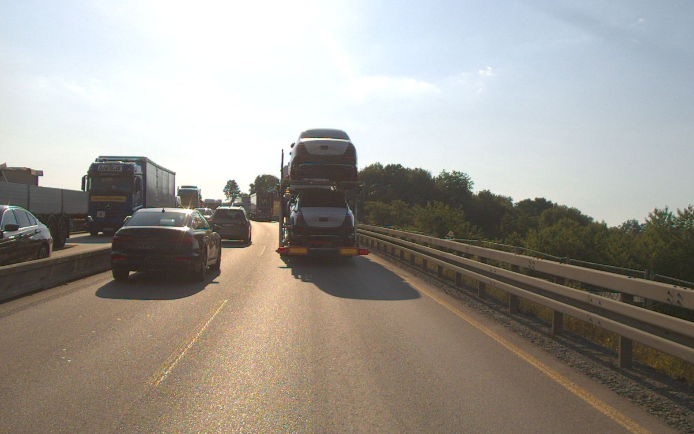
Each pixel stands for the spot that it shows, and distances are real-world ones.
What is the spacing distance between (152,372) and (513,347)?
4059 millimetres

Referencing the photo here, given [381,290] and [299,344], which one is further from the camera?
[381,290]

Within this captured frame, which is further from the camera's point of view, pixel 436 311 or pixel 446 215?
pixel 446 215

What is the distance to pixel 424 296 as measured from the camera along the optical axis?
1311cm

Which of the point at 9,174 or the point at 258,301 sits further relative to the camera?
the point at 9,174

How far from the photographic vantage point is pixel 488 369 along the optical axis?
277 inches

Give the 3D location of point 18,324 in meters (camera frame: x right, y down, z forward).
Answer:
(-4.14, 1.29, 8.92)

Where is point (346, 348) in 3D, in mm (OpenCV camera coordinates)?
(-10, 1383, 7879)

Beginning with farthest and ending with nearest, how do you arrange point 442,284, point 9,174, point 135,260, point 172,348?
point 9,174, point 442,284, point 135,260, point 172,348

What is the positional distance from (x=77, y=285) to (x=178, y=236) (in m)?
2.13

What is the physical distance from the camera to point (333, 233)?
21140 mm

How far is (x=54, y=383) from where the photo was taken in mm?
6113

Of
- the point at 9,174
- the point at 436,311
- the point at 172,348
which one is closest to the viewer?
the point at 172,348

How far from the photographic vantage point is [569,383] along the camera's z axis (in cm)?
651

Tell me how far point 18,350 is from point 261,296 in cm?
544

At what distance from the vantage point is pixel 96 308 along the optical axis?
34.5 ft

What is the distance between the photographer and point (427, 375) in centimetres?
667

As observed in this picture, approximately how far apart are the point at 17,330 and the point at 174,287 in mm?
4861

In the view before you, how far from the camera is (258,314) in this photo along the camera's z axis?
413 inches

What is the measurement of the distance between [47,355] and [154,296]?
506 cm

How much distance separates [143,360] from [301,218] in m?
12.4

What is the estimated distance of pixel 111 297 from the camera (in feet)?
38.6

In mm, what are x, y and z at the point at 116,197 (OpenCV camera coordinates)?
(-11698, -942, 35902)
